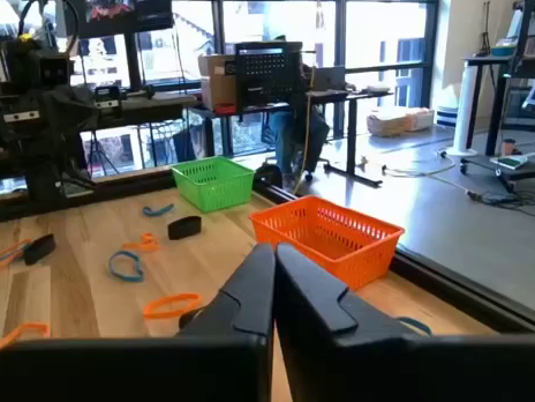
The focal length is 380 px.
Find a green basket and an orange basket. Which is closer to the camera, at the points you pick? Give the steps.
Green basket: pixel (204, 188), depth: about 61.2 cm
Orange basket: pixel (345, 239), depth: about 46.6 cm
Compare the depths: 46.6 < 61.2
Closer: orange basket
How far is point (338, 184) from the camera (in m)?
3.280
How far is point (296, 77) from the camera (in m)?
2.562
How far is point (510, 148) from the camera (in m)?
3.190
